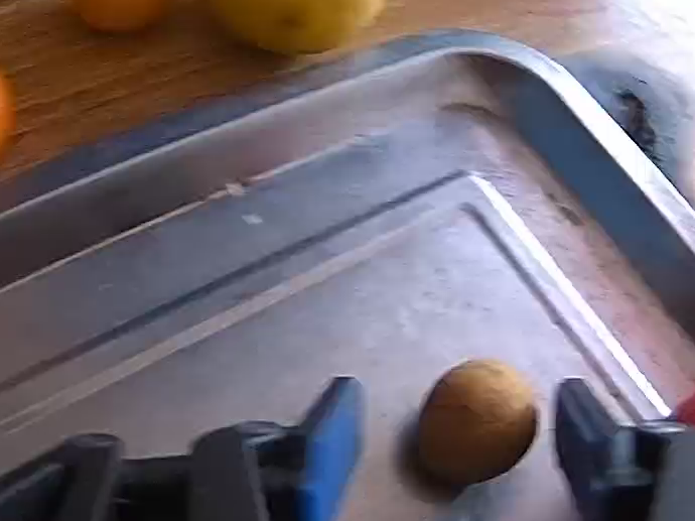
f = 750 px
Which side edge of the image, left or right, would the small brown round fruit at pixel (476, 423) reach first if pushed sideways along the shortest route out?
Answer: Right.
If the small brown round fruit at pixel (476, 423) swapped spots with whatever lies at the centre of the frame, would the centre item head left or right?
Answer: Right.
